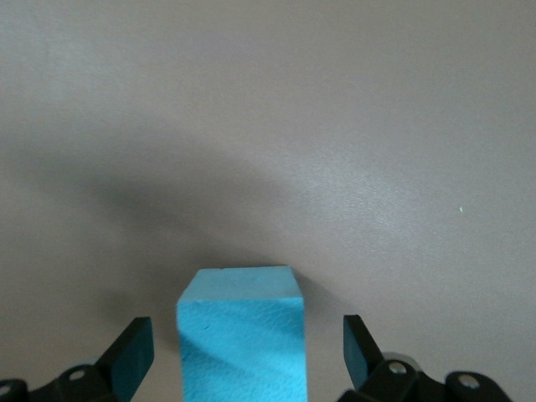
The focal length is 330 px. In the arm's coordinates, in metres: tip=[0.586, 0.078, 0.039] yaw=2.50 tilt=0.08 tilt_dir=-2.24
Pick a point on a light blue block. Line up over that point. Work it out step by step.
Light blue block: at (240, 314)
Where the gripper would land: (248, 320)
Gap right in the image ≈ -0.002 m
Gap up in the image ≈ 0.010 m
Image right, in the arm's axes = (cos(yaw), sin(yaw)) = (cos(2.50), sin(2.50)) = (-0.801, 0.598)
Image up, in the arm's axes = (-sin(yaw), cos(yaw)) = (-0.598, -0.801)
Move = gap right · image right + gap up · image up = -0.002 · (-0.801, 0.598) + 0.010 · (-0.598, -0.801) = (-0.004, -0.009) m
New position = tip + move = (0.586, 0.078) + (-0.004, -0.009) = (0.582, 0.069) m
Distance to move = √((-0.004)² + (-0.009)²) = 0.010 m
Already lined up (within 0.02 m)? 0.010 < 0.02, so yes
